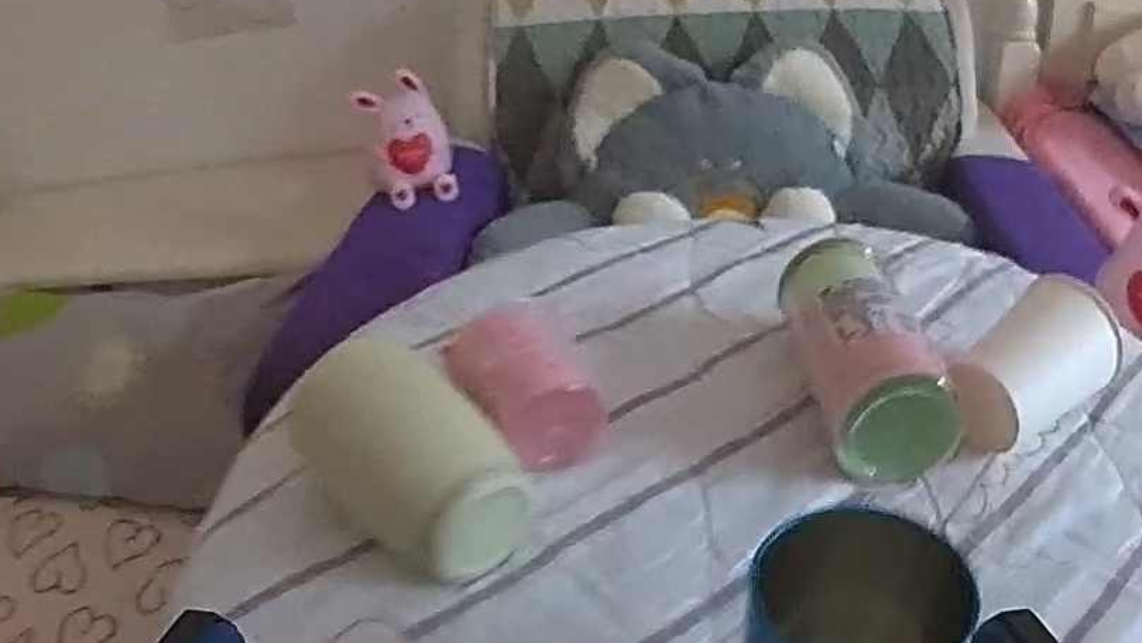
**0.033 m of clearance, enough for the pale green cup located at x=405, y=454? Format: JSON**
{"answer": false}

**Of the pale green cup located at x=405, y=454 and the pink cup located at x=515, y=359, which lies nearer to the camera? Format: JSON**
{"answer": "pale green cup"}

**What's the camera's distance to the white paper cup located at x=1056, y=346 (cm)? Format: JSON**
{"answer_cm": 40.3}

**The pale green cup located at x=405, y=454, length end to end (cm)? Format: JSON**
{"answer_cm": 12.3}

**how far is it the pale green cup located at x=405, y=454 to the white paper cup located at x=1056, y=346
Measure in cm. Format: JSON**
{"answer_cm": 32.1}

